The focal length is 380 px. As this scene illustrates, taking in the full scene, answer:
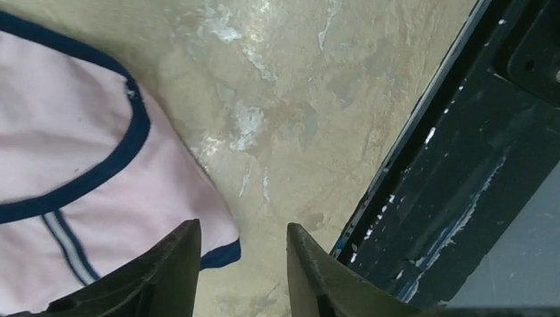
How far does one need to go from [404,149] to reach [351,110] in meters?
0.047

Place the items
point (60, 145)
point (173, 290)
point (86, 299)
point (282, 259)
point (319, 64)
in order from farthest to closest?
point (282, 259) → point (319, 64) → point (60, 145) → point (173, 290) → point (86, 299)

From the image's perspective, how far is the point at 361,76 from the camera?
192mm

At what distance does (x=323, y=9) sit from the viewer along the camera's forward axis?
169 millimetres

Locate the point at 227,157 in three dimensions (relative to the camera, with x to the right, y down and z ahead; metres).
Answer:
(-0.026, -0.001, 0.186)

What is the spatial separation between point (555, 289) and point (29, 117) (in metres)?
0.426

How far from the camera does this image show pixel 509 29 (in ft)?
0.672

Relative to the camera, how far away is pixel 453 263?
0.280 m

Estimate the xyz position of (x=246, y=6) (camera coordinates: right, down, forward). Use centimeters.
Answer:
(-1.4, -6.2, 15.7)

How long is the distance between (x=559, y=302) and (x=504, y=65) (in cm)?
28.4

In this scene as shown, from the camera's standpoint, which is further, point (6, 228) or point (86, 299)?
point (6, 228)

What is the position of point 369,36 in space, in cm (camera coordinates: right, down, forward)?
(4.2, -5.7, 18.3)

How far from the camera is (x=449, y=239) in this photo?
0.265 metres

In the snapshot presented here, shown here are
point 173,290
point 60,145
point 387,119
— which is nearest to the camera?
point 173,290

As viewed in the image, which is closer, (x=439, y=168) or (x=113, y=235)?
(x=113, y=235)

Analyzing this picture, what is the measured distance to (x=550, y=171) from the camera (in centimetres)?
26.7

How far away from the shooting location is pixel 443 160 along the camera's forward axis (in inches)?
9.17

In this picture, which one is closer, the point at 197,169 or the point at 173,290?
the point at 173,290

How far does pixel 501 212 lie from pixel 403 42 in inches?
6.09

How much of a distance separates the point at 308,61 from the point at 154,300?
0.425 ft

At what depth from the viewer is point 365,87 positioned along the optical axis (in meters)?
0.195

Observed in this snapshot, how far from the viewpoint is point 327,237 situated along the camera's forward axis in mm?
236

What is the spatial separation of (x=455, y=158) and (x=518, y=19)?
0.081 meters
